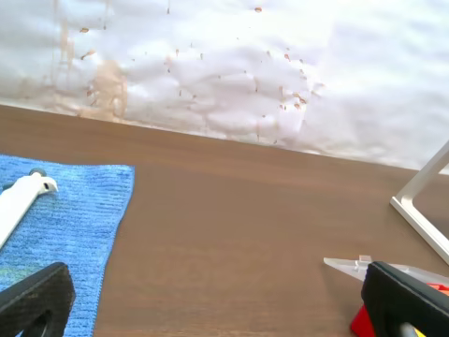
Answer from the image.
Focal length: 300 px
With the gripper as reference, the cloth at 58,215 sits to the left.
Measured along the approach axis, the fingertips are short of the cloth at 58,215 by 8 in.
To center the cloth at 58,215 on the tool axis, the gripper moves 7 in left and 5 in down.
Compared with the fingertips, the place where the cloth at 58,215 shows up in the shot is higher.
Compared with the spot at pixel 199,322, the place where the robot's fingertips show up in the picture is higher.
